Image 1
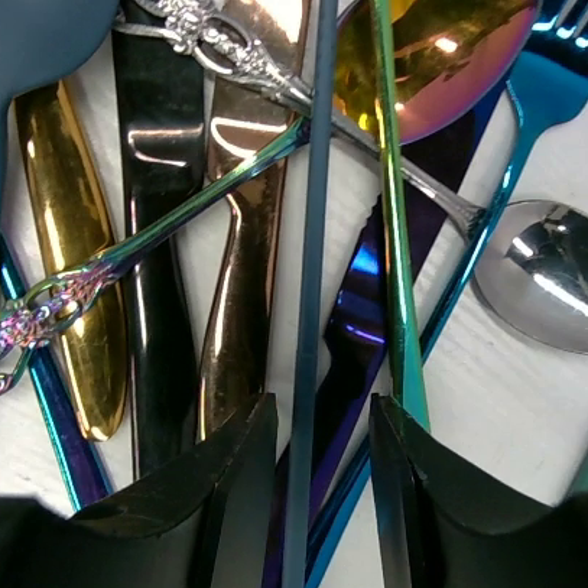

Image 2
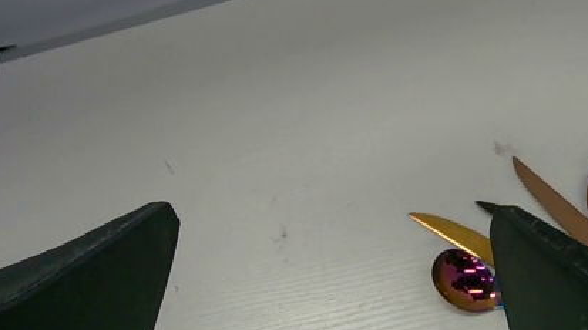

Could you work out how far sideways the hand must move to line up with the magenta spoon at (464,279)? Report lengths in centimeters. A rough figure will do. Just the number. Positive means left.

-8

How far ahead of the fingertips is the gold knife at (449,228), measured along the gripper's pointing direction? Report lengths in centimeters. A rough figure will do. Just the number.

15

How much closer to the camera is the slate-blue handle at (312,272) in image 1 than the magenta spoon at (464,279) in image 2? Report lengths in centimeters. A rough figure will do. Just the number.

25

